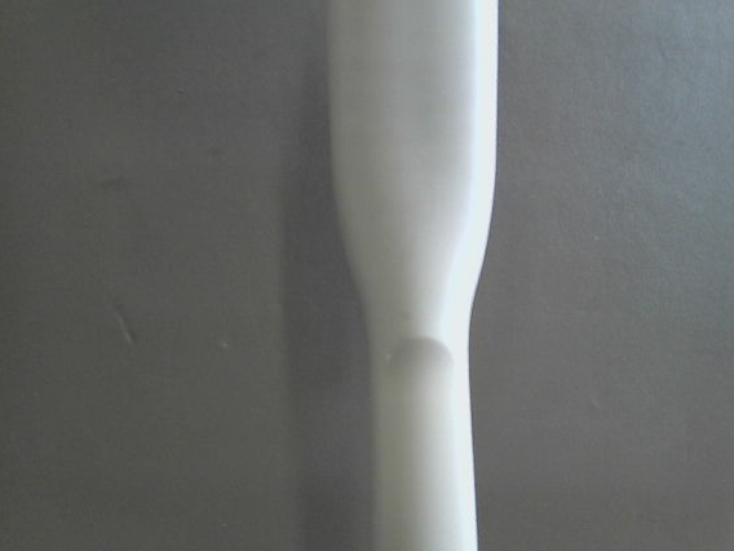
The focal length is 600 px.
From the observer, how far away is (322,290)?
0.289 metres

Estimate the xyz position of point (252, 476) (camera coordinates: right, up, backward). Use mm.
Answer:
(-57, -100, -296)

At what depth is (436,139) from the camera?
15.4cm

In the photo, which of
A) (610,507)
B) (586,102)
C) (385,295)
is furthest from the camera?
(610,507)

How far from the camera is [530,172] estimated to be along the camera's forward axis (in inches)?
11.52

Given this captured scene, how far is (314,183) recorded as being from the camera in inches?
11.15

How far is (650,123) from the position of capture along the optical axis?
0.970 feet

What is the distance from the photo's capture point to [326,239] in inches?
11.28

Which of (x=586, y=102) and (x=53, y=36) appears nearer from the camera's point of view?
(x=53, y=36)

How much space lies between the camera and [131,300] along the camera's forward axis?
281 mm

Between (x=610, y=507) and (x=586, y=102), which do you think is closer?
(x=586, y=102)

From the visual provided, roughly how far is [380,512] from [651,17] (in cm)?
26.9

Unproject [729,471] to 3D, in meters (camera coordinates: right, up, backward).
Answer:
(0.195, -0.106, -0.321)

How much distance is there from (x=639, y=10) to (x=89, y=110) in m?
0.263

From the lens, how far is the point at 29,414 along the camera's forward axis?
0.282 m

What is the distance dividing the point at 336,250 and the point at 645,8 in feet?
0.621

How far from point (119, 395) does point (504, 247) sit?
20.0cm

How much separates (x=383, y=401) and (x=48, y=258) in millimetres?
200

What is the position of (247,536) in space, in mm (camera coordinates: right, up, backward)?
(-60, -131, -298)

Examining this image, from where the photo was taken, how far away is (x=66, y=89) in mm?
268

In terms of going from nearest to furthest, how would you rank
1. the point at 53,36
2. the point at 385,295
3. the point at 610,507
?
the point at 385,295, the point at 53,36, the point at 610,507

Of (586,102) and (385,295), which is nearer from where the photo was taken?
(385,295)

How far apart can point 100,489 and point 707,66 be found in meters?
0.363
